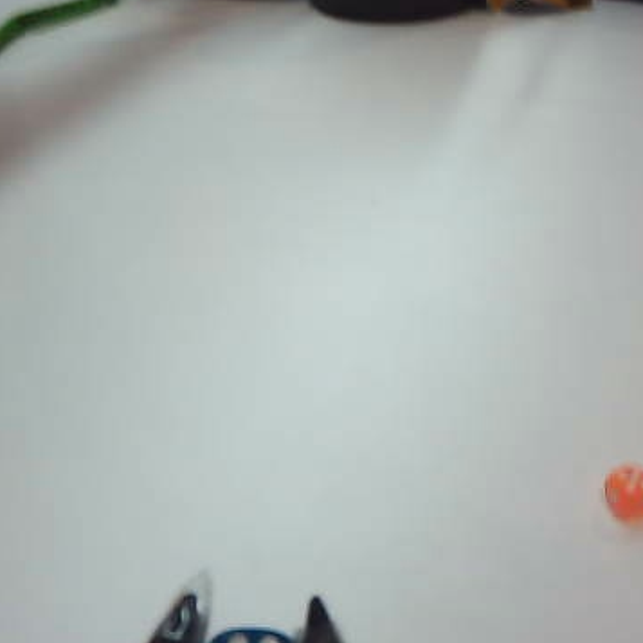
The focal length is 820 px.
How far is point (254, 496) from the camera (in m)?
0.279
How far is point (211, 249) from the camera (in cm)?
39.8
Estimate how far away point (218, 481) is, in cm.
28.5
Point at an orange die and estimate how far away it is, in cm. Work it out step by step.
Location: (631, 498)
Endpoints: (630, 465), (630, 519)
Size in pixels = 519 − 465 = 54 px
Actual size ≈ 1.7 cm
Depth = focal length × actual size ÷ size in pixels = 820 × 1.7 ÷ 54 = 25.8 cm
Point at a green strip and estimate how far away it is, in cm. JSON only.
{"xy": [44, 17], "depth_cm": 66.3}
